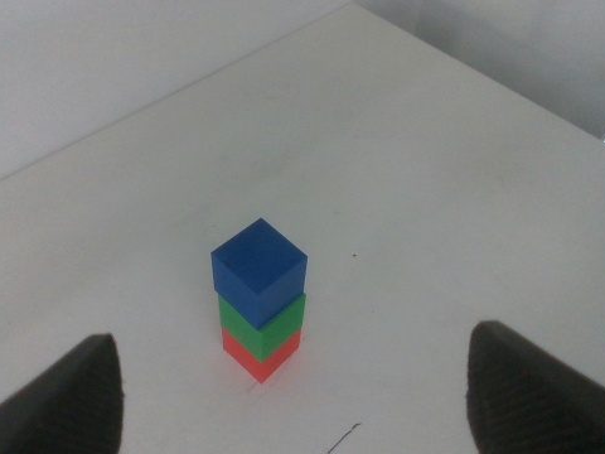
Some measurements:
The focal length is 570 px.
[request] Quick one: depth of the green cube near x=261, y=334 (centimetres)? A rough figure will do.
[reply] 43 centimetres.
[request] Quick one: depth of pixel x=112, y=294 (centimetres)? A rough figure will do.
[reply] 58 centimetres.
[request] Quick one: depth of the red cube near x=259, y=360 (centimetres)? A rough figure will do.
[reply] 47 centimetres.
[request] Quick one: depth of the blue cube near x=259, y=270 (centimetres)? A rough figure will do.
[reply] 39 centimetres.
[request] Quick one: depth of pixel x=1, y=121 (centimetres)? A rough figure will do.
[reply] 60 centimetres.
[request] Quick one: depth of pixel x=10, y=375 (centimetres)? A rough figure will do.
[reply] 52 centimetres.
